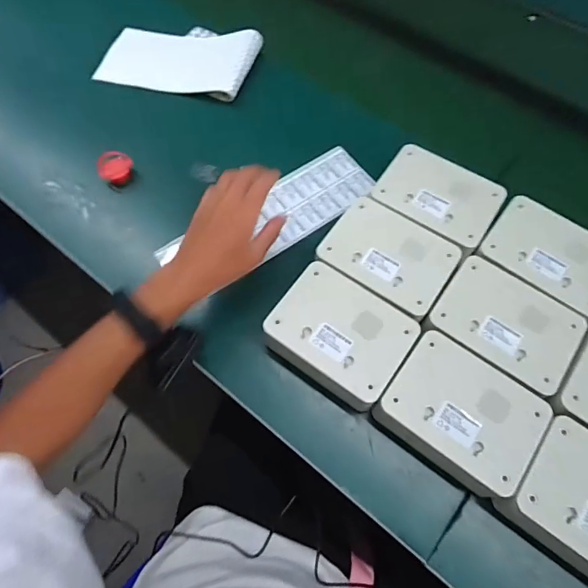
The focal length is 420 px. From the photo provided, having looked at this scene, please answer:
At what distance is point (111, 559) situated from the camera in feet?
2.160

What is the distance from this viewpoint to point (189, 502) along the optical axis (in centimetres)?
59.4

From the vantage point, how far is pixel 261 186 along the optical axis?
438mm

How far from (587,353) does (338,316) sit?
252mm

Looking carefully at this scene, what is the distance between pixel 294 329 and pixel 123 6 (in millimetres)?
935

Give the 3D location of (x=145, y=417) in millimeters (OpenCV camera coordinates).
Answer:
(-401, 335, 1125)

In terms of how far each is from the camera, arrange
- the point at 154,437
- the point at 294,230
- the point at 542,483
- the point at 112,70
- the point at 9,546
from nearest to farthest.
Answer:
1. the point at 9,546
2. the point at 542,483
3. the point at 294,230
4. the point at 112,70
5. the point at 154,437

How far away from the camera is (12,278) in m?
1.187

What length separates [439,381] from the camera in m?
0.414

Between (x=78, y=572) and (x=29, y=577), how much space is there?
0.044 m

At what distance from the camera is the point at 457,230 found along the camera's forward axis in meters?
0.481

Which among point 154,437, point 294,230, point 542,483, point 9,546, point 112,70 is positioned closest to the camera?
point 9,546

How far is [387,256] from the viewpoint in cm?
46.7

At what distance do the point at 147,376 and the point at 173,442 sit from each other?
19.5 centimetres

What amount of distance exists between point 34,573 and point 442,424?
33.5 cm

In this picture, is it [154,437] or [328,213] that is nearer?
[328,213]

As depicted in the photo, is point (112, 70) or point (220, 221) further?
point (112, 70)

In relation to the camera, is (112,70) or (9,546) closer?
(9,546)

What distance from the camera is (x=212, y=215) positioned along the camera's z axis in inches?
16.46

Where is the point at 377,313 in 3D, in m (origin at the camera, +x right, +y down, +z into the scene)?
(0.089, 0.021, 0.438)

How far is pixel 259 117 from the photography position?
28.50 inches

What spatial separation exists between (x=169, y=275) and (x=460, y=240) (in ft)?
1.057

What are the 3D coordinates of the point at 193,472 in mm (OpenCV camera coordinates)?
(-148, 262, 612)
